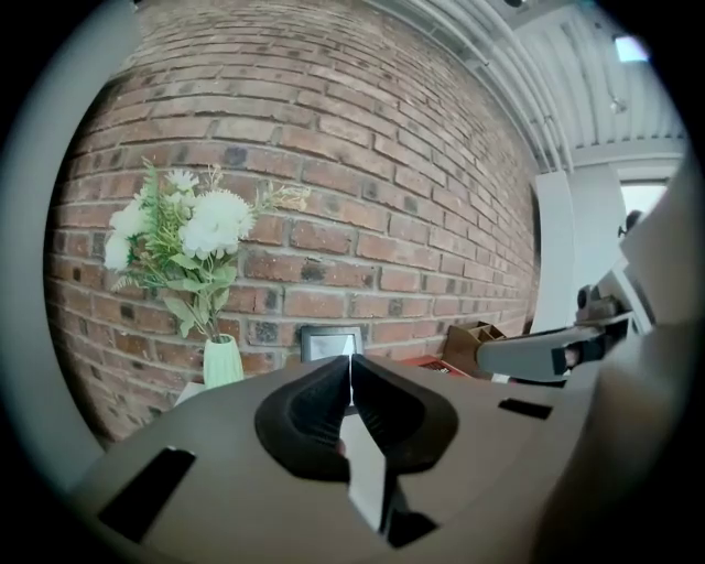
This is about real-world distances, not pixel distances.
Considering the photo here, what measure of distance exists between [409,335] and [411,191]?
1.117 ft

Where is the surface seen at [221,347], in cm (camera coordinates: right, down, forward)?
(-15.7, 8.5, 16.5)

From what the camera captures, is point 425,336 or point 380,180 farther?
point 425,336

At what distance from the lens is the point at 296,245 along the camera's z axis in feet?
0.86

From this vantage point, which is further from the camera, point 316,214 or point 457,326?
point 457,326

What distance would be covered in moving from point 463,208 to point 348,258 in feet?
1.32

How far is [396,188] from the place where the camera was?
326 millimetres

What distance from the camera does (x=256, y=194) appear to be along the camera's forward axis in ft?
0.75

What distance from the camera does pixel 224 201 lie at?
0.460 feet

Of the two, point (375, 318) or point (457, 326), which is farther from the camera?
point (457, 326)

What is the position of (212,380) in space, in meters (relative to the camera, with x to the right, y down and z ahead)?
(-0.176, 0.131, 0.155)

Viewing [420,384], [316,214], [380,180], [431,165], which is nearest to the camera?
[420,384]

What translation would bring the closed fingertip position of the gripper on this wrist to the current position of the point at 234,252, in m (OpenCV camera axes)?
(-0.155, -0.086, 0.075)

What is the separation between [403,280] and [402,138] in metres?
0.34

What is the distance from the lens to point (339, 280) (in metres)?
0.30

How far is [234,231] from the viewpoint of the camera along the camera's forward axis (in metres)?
0.15

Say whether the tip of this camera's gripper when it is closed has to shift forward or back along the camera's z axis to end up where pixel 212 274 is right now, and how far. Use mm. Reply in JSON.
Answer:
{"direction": "forward", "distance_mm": 44}

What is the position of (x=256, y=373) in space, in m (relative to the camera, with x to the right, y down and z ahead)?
(-0.169, 0.174, 0.252)

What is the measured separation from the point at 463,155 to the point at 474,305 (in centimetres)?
51.3

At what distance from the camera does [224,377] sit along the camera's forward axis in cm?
16.3

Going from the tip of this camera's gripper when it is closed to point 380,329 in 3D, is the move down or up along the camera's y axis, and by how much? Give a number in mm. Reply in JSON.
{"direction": "down", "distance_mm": 58}

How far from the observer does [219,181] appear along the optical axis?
7.99 inches

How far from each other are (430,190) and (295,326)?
43.5 centimetres

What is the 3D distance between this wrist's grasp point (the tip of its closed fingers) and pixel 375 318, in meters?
0.23

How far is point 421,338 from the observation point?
15.59 inches

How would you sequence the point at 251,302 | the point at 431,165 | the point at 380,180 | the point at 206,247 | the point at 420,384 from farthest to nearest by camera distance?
the point at 431,165 → the point at 380,180 → the point at 251,302 → the point at 206,247 → the point at 420,384
